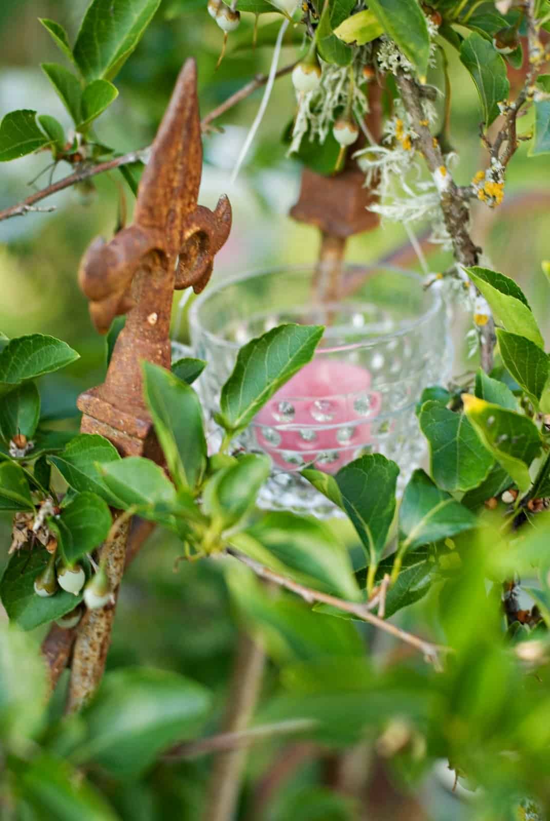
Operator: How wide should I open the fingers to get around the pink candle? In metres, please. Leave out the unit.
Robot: 0.039
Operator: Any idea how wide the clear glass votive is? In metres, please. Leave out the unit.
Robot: 0.080
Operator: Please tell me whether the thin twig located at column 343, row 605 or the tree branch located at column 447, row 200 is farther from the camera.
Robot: tree branch
